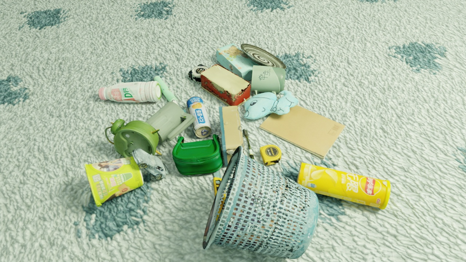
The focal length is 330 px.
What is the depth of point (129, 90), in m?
1.057
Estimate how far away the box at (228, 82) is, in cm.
109.2
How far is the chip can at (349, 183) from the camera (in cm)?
82.1
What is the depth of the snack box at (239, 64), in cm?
118.8
